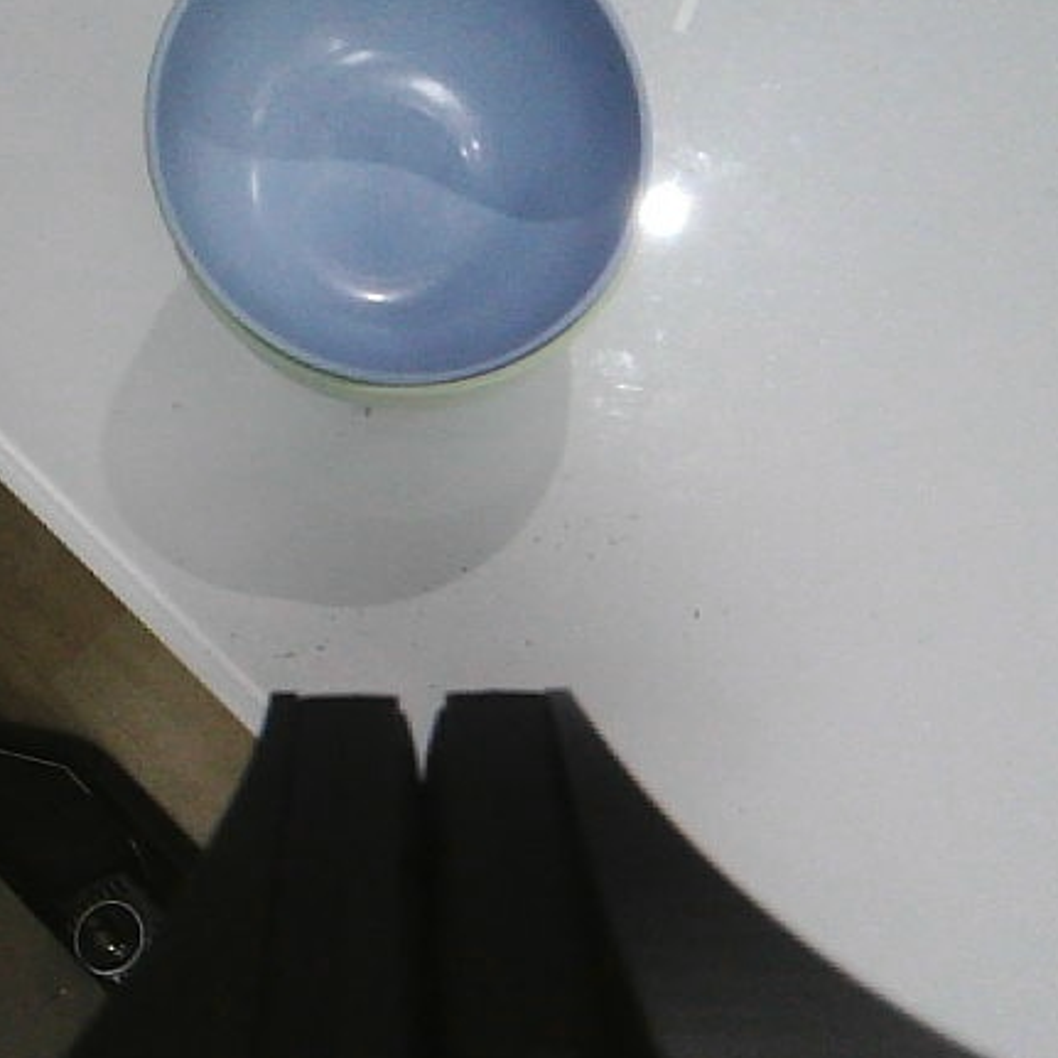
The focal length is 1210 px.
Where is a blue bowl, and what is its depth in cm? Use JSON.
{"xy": [398, 123], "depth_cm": 38.0}
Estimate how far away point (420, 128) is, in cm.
38.1
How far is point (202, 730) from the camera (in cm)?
103.1
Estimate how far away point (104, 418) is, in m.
0.38
